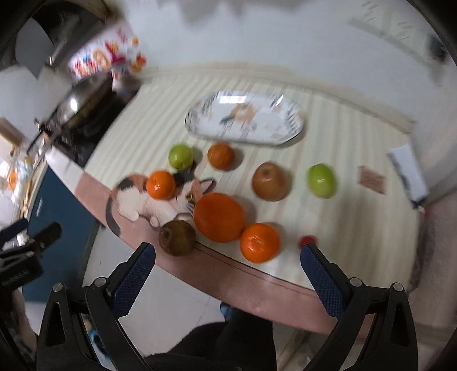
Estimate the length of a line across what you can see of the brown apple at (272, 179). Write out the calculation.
Real size ≈ 6.4 cm
Endpoints: (261, 199), (281, 167)
Apparent size = sqrt((281 - 261)^2 + (199 - 167)^2) = 38 px
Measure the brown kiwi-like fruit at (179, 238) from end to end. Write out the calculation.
Real size ≈ 6.5 cm
Endpoints: (158, 238), (196, 238)
Apparent size = 196 - 158 = 38 px
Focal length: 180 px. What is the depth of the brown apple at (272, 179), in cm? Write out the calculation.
Distance from the camera = focal length * real size / apparent size = 180 * 6.4 / 38 = 30.3 cm
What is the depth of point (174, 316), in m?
0.944
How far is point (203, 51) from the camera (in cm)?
42.1
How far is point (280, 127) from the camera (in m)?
0.367
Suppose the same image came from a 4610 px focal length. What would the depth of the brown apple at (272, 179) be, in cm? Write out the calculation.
Distance from the camera = focal length * real size / apparent size = 4610 * 6.4 / 38 = 776.4 cm
